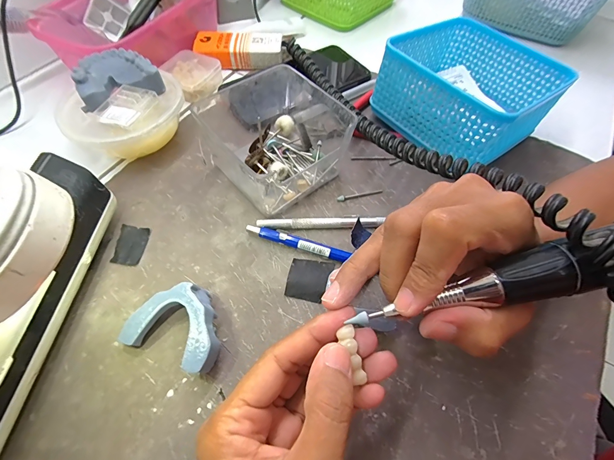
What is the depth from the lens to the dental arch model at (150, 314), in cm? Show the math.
Edges: (128, 318), (217, 358)
True size across the line of sight ≈ 6.4 cm
Size in pixels = √((217 - 128)² + (358 - 318)²) = 98 px
Focal length ≈ 320 px
Distance from the camera = focal length × true size / size in pixels = 320 × 6.4 / 98 = 20.9 cm
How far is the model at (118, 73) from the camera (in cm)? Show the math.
Edges: (75, 88), (156, 67)
True size across the line of sight ≈ 7.4 cm
Size in pixels = √((156 - 75)² + (88 - 67)²) = 84 px
Distance from the camera = focal length × true size / size in pixels = 320 × 7.4 / 84 = 28.2 cm
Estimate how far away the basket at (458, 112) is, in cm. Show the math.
Edges: (385, 43), (541, 121)
True size across the line of sight ≈ 16.4 cm
Size in pixels = √((541 - 385)² + (121 - 43)²) = 174 px
Distance from the camera = focal length × true size / size in pixels = 320 × 16.4 / 174 = 30.2 cm
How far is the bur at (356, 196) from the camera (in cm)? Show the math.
Edges: (336, 199), (382, 192)
True size across the line of sight ≈ 4.0 cm
Size in pixels = √((382 - 336)² + (199 - 192)²) = 47 px
Distance from the camera = focal length × true size / size in pixels = 320 × 4.0 / 47 = 27.2 cm
